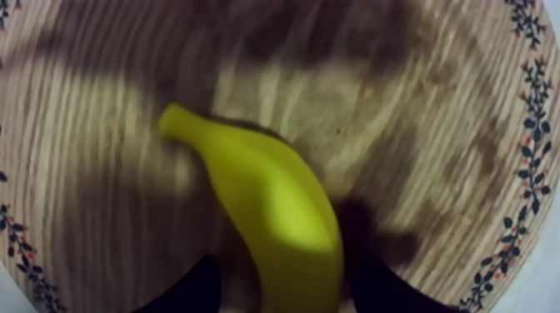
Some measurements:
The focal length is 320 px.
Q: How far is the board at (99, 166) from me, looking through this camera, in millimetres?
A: Depth: 129 mm.
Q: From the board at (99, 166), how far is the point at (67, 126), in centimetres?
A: About 2.5 cm apart.
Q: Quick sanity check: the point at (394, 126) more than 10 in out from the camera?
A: No.
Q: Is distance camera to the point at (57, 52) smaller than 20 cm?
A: Yes.
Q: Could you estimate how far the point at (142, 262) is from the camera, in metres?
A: Somewhere near 0.143 m.
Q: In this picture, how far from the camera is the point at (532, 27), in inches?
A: The depth is 4.4 in.
